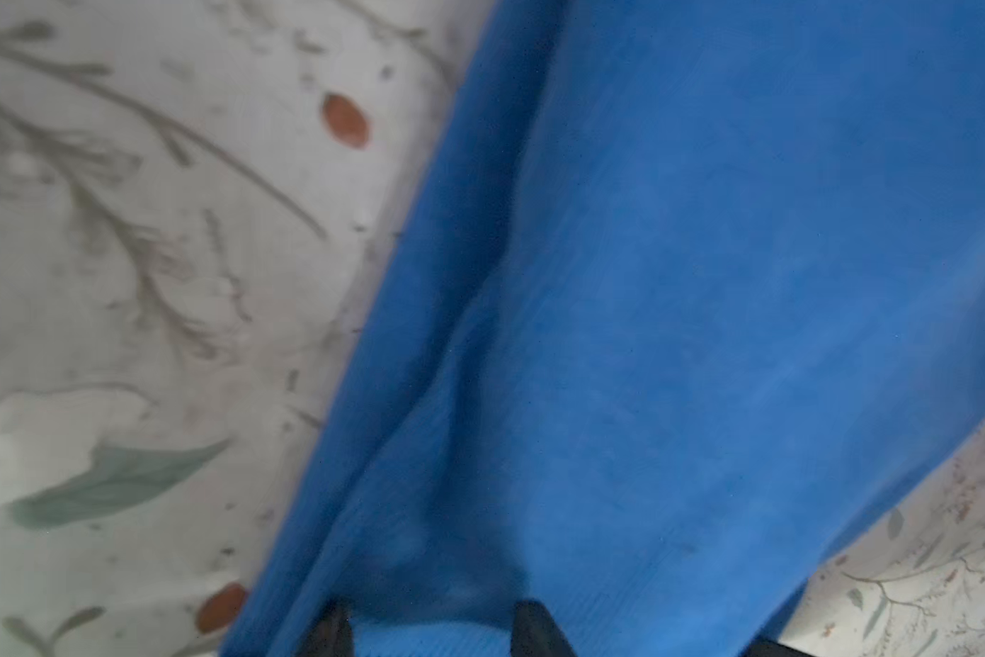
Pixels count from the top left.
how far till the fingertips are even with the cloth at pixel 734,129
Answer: 0.8 in
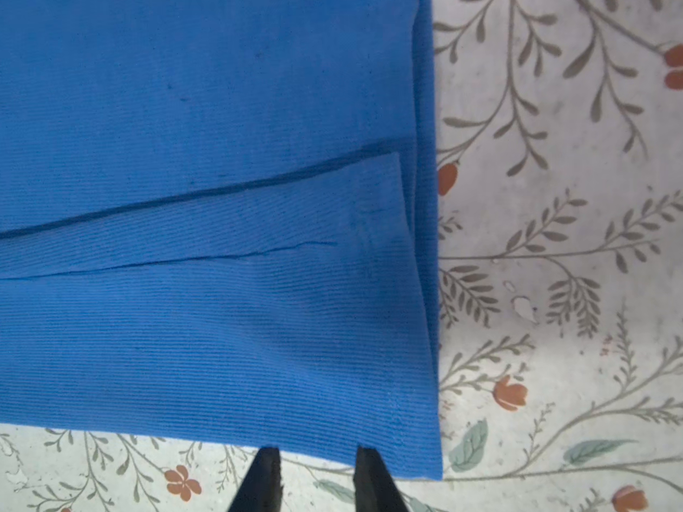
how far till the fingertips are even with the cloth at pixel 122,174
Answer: 3.2 in
